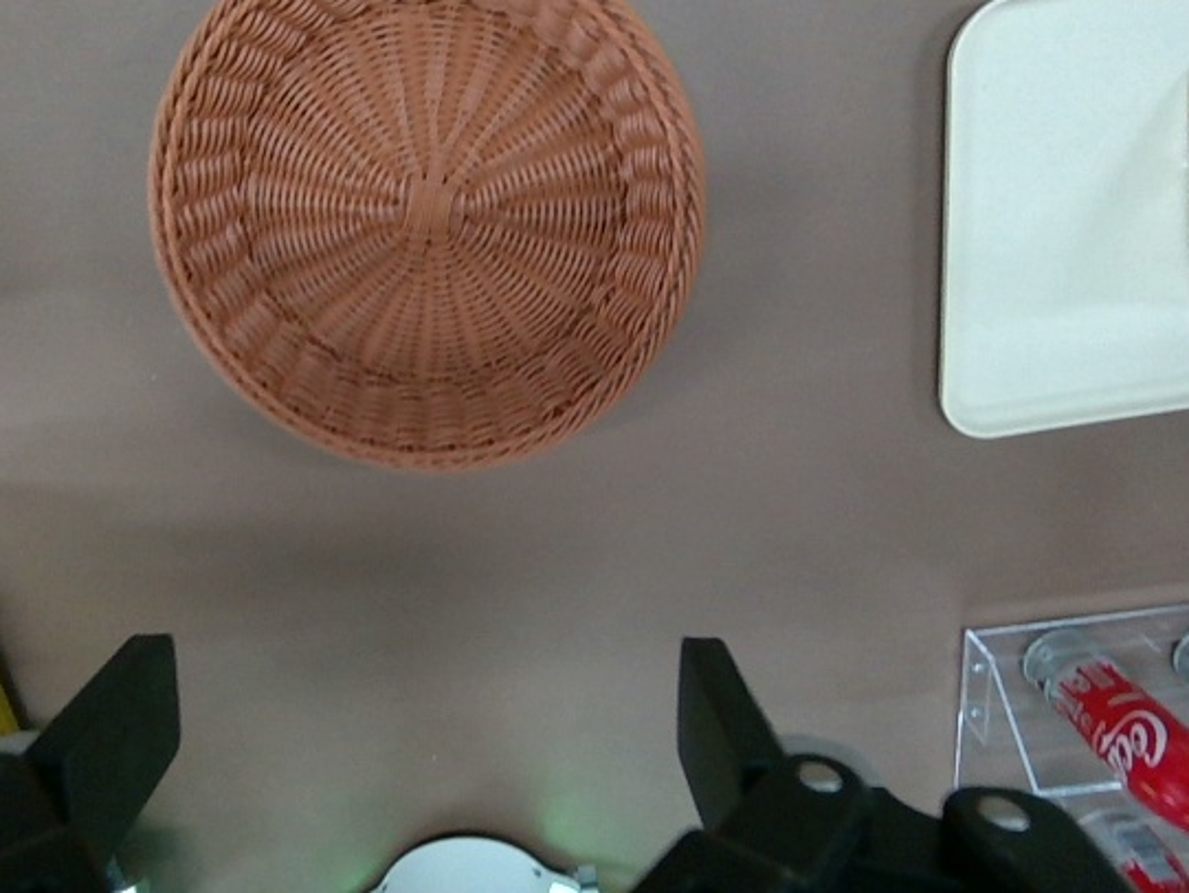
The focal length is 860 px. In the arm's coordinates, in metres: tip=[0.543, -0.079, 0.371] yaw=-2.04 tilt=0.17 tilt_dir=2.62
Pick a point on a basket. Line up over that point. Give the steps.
Basket: pixel (429, 192)
Going straight down, the gripper lands at: (478, 266)
Gap right in the image ≈ -0.027 m
Gap up in the image ≈ 0.042 m
Image right, in the arm's axes = (cos(yaw), sin(yaw)) = (cos(-2.04), sin(-2.04)) = (-0.452, -0.892)
Image up, in the arm's axes = (-sin(yaw), cos(yaw)) = (0.892, -0.452)
Move = gap right * image right + gap up * image up = -0.027 * (-0.452, -0.892) + 0.042 * (0.892, -0.452) = (0.050, 0.005) m
Target = tip + move = (0.543, -0.079) + (0.050, 0.005) = (0.593, -0.074) m
Length of the move = sqrt(0.050^2 + 0.005^2) = 0.050 m
Lined up before the move (within 0.02 m)? 0.050 >= 0.02, so no
